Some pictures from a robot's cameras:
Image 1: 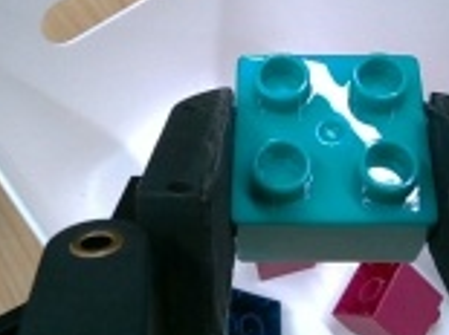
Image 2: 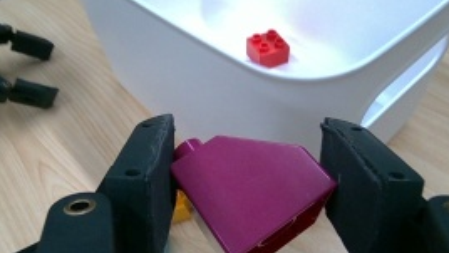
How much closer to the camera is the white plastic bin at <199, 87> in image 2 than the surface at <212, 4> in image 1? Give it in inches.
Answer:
6
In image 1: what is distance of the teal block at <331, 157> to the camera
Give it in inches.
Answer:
4
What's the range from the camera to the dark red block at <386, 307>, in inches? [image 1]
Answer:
11
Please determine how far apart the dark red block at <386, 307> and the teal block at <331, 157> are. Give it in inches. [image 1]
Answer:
7
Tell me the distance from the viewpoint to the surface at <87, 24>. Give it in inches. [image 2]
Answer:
18
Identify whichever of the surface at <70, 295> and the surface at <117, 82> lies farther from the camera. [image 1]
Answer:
surface at <117, 82>
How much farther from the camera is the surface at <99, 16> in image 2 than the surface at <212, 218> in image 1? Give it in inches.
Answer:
7
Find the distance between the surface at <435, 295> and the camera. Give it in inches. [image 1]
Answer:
11
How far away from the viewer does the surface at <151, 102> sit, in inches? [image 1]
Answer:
15
